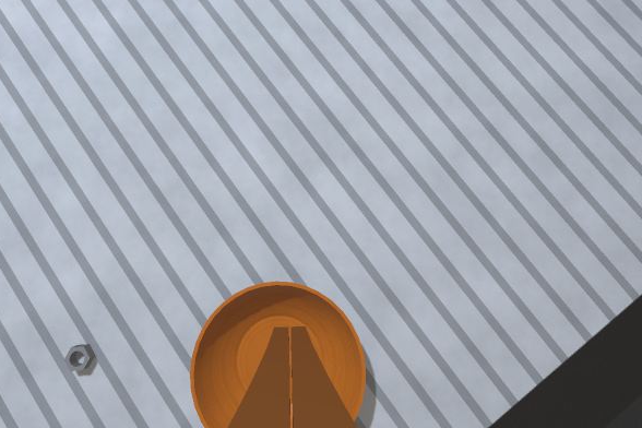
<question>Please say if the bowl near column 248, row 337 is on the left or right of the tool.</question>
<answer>For the bowl near column 248, row 337, it's left.</answer>
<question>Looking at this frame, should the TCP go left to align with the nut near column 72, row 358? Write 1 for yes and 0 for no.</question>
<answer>1</answer>
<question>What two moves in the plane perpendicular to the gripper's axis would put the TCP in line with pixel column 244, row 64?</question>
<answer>4.3 cm left and 8.0 cm up should do it.</answer>
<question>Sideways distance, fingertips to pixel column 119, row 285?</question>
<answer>Maybe 15.4 cm left.</answer>
